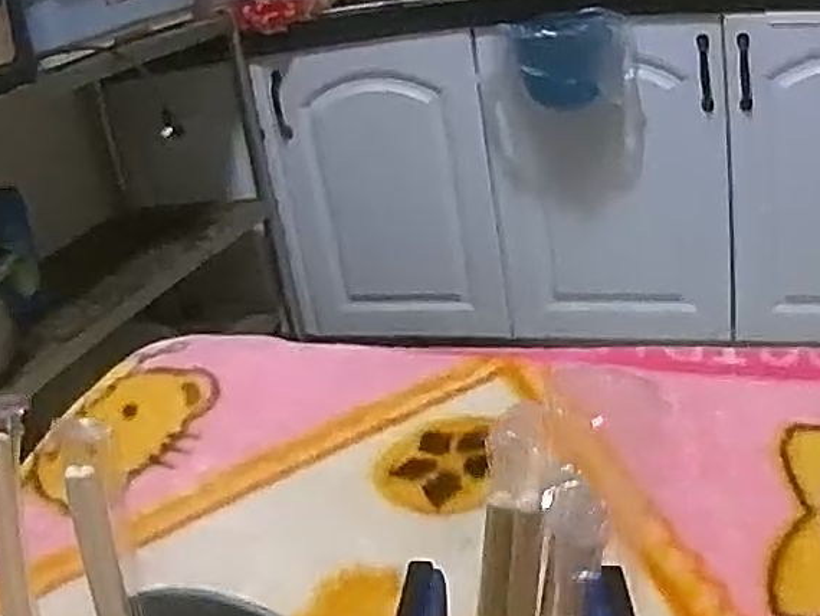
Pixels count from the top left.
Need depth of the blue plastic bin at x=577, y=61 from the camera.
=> I'd say 131.0 cm.
